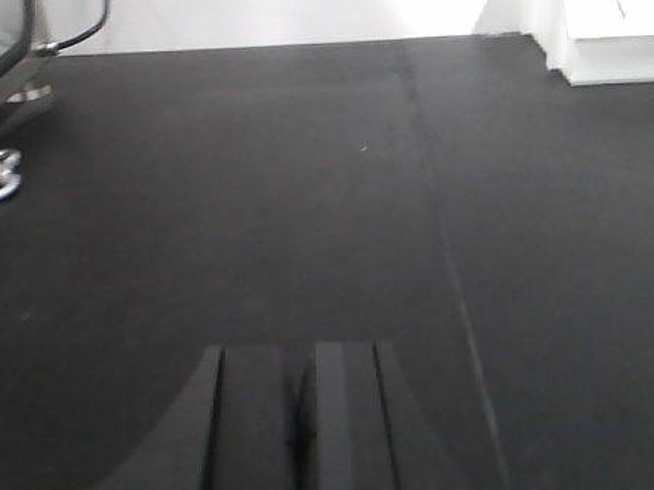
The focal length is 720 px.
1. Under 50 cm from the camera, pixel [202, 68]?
no
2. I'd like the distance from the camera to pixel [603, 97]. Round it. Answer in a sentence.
It's 67 cm away.
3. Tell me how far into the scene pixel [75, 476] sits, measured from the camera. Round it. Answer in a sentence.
I'd estimate 32 cm.
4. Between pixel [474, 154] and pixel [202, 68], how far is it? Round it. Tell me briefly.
Just about 38 cm.
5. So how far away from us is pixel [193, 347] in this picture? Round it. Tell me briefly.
39 cm or so.
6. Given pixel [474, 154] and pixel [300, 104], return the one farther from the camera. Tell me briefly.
Pixel [300, 104], I'd say.
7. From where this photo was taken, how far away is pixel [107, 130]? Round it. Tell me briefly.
About 68 cm.
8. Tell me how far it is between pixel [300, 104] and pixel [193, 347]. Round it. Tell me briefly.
~37 cm
